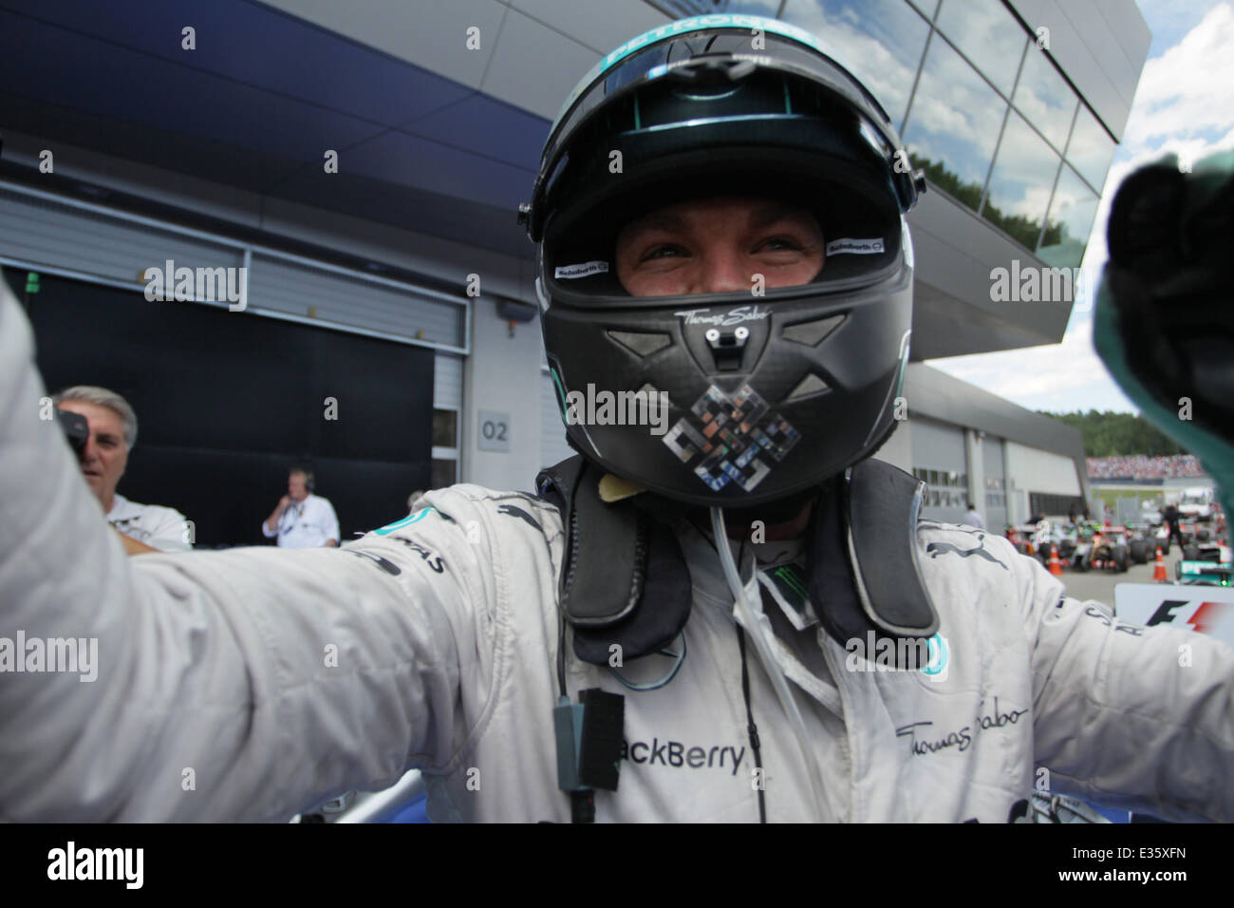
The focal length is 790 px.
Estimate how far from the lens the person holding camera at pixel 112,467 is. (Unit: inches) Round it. 79 in
